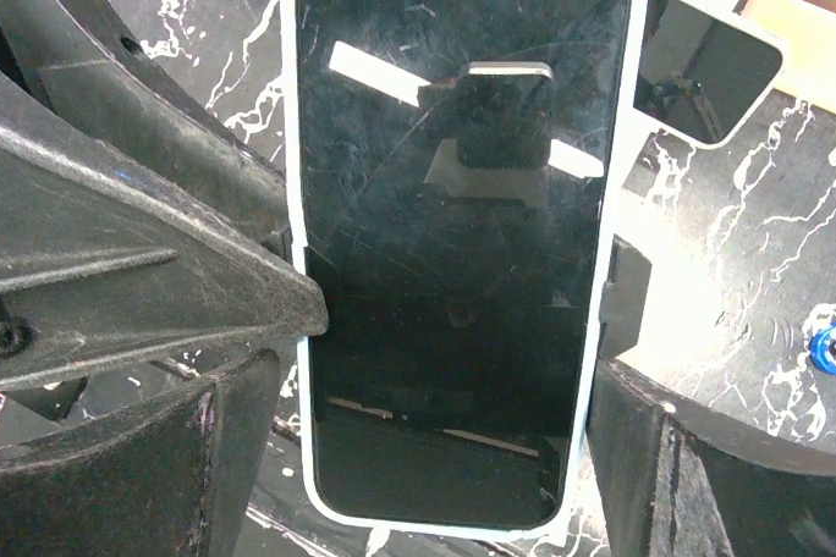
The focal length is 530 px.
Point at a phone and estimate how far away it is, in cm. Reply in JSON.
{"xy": [455, 98], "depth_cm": 11.1}
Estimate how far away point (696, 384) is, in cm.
40.4
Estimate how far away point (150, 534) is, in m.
0.085
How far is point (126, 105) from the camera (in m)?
0.130
